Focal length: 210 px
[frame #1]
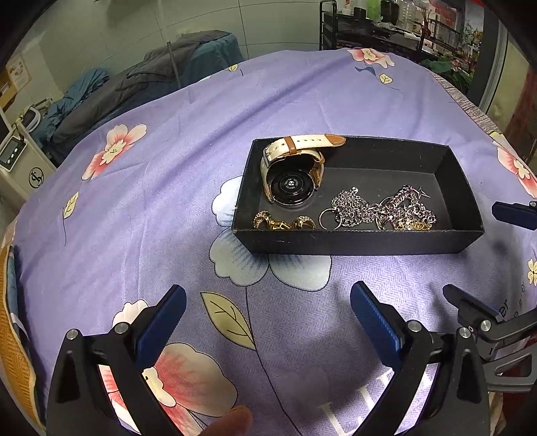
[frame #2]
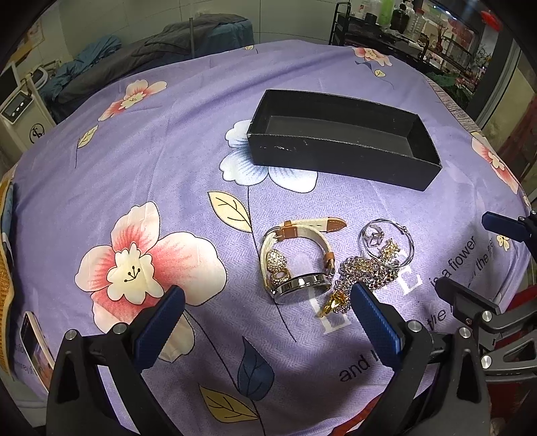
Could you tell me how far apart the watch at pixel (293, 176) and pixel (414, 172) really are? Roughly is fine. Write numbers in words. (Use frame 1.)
thirteen centimetres
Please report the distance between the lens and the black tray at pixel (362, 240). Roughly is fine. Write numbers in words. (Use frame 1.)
thirteen centimetres
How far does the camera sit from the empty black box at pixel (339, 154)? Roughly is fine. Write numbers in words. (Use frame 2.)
seventeen centimetres
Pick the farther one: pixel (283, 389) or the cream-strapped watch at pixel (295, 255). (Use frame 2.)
the cream-strapped watch at pixel (295, 255)
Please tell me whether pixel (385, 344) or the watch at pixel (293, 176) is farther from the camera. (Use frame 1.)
the watch at pixel (293, 176)
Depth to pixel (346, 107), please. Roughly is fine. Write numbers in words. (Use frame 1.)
twenty-three centimetres
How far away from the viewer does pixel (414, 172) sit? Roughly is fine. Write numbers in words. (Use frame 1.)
seventeen centimetres
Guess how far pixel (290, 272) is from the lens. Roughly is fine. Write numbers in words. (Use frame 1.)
sixteen centimetres
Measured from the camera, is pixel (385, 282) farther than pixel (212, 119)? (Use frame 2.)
no
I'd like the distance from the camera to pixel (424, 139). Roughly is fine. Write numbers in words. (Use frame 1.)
nineteen centimetres
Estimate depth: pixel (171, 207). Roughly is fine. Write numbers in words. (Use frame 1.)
twenty-one centimetres
